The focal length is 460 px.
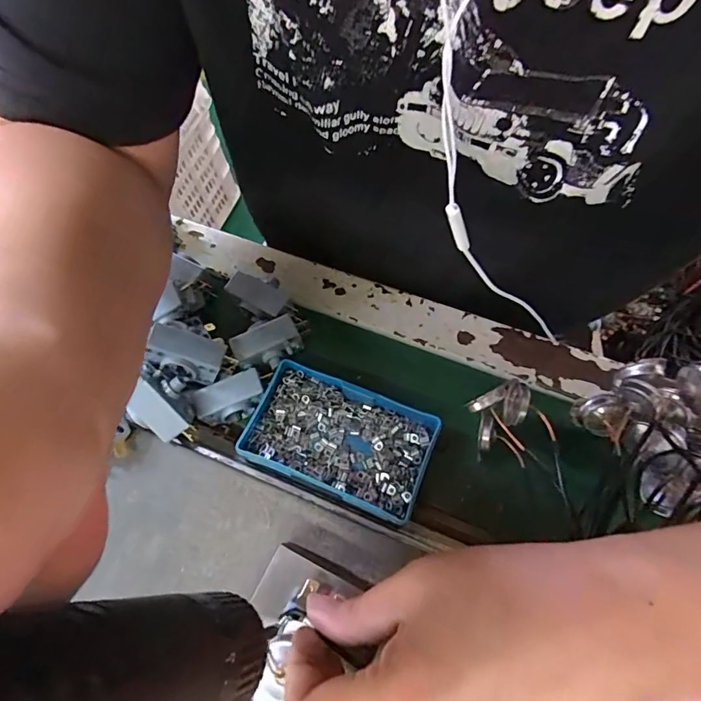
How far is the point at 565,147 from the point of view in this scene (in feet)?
0.701

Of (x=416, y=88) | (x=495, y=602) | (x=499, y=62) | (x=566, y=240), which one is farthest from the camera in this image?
(x=566, y=240)

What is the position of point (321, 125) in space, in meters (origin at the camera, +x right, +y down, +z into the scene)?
(-0.015, -0.119, 0.242)

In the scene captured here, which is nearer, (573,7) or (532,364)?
(573,7)

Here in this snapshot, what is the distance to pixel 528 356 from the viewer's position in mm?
323

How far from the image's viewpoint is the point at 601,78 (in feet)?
0.601

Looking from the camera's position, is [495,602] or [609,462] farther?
[609,462]

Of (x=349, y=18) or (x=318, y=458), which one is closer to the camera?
(x=349, y=18)

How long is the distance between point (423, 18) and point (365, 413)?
8.62 inches

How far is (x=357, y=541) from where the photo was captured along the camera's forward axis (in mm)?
261

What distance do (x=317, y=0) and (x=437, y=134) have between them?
3.45 inches

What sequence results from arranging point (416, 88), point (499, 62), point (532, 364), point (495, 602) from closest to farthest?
point (495, 602)
point (499, 62)
point (416, 88)
point (532, 364)

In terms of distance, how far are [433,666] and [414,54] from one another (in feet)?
0.792

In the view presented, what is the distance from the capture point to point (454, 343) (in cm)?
33.2

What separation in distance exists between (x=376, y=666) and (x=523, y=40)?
0.781ft

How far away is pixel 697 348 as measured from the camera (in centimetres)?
66.9

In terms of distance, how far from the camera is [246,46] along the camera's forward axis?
0.231m

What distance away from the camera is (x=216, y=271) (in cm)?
36.4

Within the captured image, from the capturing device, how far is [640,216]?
0.766 feet

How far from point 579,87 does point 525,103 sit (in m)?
0.021

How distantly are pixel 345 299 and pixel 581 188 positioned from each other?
176 mm

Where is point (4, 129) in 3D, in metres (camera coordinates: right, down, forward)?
(-0.163, -0.104, 0.215)

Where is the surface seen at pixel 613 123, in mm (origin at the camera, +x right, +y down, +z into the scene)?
(114, -98, 197)
